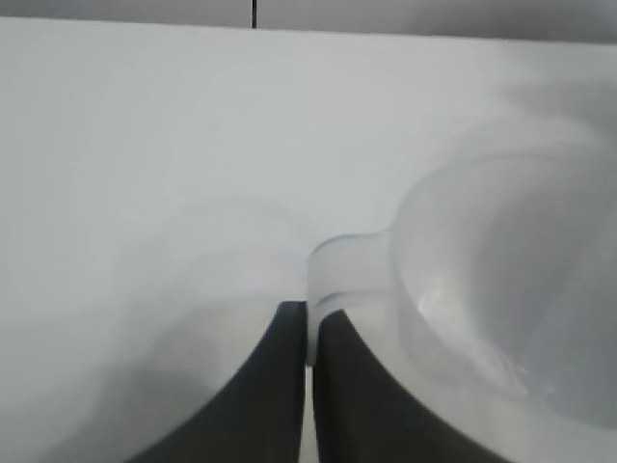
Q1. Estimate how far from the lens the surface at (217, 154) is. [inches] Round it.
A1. 10 inches

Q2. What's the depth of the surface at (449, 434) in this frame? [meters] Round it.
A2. 0.07 meters

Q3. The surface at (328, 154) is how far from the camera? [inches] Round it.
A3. 10 inches

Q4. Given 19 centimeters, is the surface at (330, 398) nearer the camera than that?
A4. yes

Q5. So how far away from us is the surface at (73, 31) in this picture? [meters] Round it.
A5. 0.31 meters

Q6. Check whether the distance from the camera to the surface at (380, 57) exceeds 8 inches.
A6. yes

